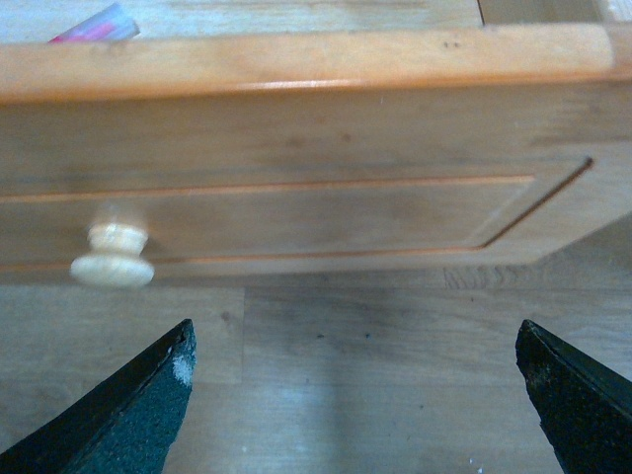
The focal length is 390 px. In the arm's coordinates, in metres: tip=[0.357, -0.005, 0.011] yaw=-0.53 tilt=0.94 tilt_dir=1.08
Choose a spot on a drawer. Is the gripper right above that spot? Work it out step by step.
Drawer: pixel (316, 207)
Where the gripper would land: (335, 393)
Error right in the picture ≈ -0.008 m
Error up in the picture ≈ 0.038 m
Picture right, in the arm's axes = (cos(yaw), sin(yaw)) = (cos(-0.53), sin(-0.53)) = (0.863, -0.506)
Picture up, in the arm's axes = (-sin(yaw), cos(yaw)) = (0.506, 0.863)
Move = error right · picture right + error up · picture up = -0.008 · (0.863, -0.506) + 0.038 · (0.506, 0.863) = (0.012, 0.037) m
Goal = tip + move = (0.357, -0.005) + (0.012, 0.037) = (0.369, 0.032) m
Distance to move = √(0.012² + 0.037²) = 0.039 m
Lined up (within 0.02 m)? 0.039 ≥ 0.02, so no
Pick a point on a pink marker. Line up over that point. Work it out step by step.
Pink marker: pixel (92, 28)
Where the gripper would land: (335, 393)
Error right in the picture ≈ -0.127 m
Error up in the picture ≈ 0.160 m
Picture right, in the arm's axes = (cos(yaw), sin(yaw)) = (cos(-0.53), sin(-0.53)) = (0.863, -0.506)
Picture up, in the arm's axes = (-sin(yaw), cos(yaw)) = (0.506, 0.863)
Move = error right · picture right + error up · picture up = -0.127 · (0.863, -0.506) + 0.160 · (0.506, 0.863) = (-0.029, 0.202) m
Goal = tip + move = (0.357, -0.005) + (-0.029, 0.202) = (0.328, 0.197) m
Distance to move = √((-0.029)² + 0.202²) = 0.204 m
Lined up already (within 0.02 m)? 0.204 ≥ 0.02, so no
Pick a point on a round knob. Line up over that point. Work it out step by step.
Round knob: pixel (112, 259)
Where the gripper would land: (335, 393)
Error right in the picture ≈ -0.075 m
Error up in the picture ≈ 0.025 m
Picture right, in the arm's axes = (cos(yaw), sin(yaw)) = (cos(-0.53), sin(-0.53)) = (0.863, -0.506)
Picture up, in the arm's axes = (-sin(yaw), cos(yaw)) = (0.506, 0.863)
Move = error right · picture right + error up · picture up = -0.075 · (0.863, -0.506) + 0.025 · (0.506, 0.863) = (-0.052, 0.060) m
Goal = tip + move = (0.357, -0.005) + (-0.052, 0.060) = (0.305, 0.055) m
Distance to move = √((-0.052)² + 0.060²) = 0.079 m
Lined up already (within 0.02 m)? 0.079 ≥ 0.02, so no
